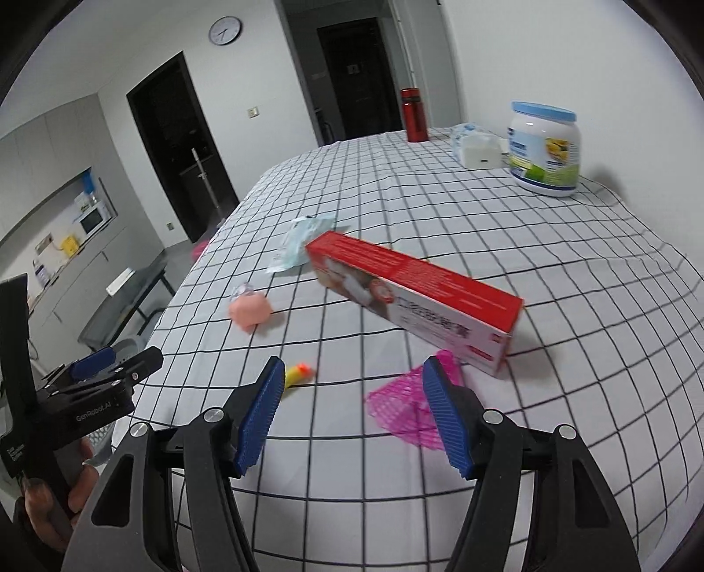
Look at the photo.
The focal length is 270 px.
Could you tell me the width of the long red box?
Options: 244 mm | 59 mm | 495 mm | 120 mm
59 mm
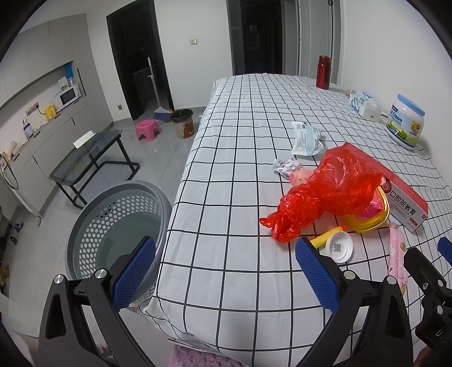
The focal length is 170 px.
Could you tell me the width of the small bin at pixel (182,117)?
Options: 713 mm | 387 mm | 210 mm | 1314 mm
210 mm
